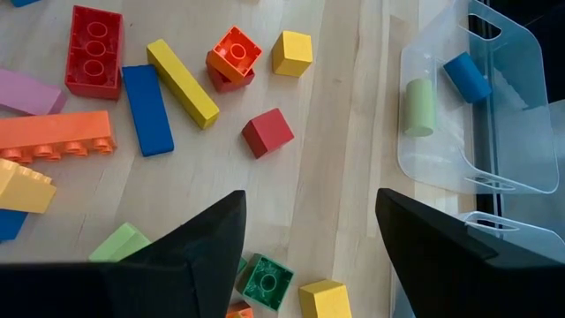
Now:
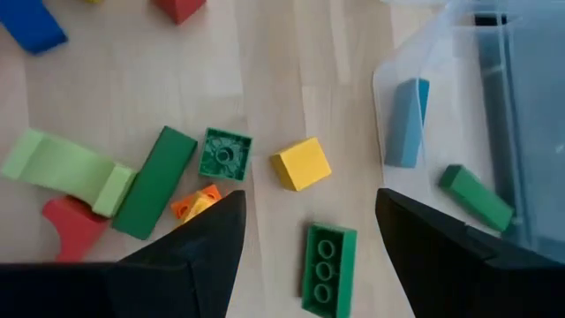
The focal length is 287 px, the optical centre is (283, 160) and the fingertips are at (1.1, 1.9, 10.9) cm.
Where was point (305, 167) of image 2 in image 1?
[332, 312]
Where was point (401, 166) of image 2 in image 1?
out of view
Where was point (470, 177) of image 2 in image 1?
out of view
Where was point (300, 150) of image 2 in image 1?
[331, 295]
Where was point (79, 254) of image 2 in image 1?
out of view
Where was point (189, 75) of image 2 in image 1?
[253, 201]
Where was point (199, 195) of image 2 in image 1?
[238, 315]
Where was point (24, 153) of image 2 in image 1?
[114, 244]
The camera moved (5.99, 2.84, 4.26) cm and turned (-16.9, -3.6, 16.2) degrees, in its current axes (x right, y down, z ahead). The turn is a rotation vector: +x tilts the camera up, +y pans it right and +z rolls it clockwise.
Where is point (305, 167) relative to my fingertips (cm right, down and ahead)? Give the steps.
Match in image 1: (332, 312)
Lens distortion: small
Without the rotation = (332, 312) rotated by (16.9, 3.6, -16.2) degrees = (371, 198)
Shift in x = 371 − 305 = 66 px
Pixels from centre = 371 − 283 = 88 px
Depth = (focal length × move right − pixels from centre × move ahead) / shift = (287 × 5.99 − 88 × 4.26) / 66 = (1719.13 − 374.88) / 66 = 1344.25 / 66 = 20.4 cm
Right of the camera = (x − centre x) × depth / focal length = (305 − 283) × 20.4 / 287 = 1.6 cm
Down from the camera = (y − centre y) × depth / focal length = (167 − 160) × 20.4 / 287 = 0.5 cm
Offset = (right, down, depth) − fingertips = (1.6, 0.5, 20.4) − (1.1, 1.9, 10.9) = (0.5, -1.4, 9.5) cm
Would closing now pinch that exact spot? no
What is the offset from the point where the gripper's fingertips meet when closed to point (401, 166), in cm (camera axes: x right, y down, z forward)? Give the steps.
Match in image 1: out of view, so can't triangulate
Depth by eye ≈ 23.2 cm
Right of the camera = (x − centre x) × depth / focal length = (401 − 283) × 23.2 / 287 = 9.5 cm
Down from the camera = (y − centre y) × depth / focal length = (166 − 160) × 23.2 / 287 = 0.5 cm
Offset = (right, down, depth) − fingertips = (9.5, 0.5, 23.2) − (1.1, 1.9, 10.9) = (8.4, -1.4, 12.3) cm
Would closing now pinch that exact spot? no
